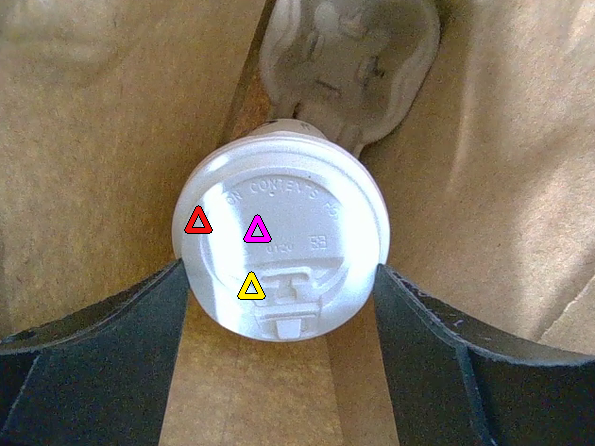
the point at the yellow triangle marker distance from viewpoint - 0.146 m
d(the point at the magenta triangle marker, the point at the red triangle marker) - 0.022 m
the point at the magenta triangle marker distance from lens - 0.139 m
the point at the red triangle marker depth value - 0.135 m
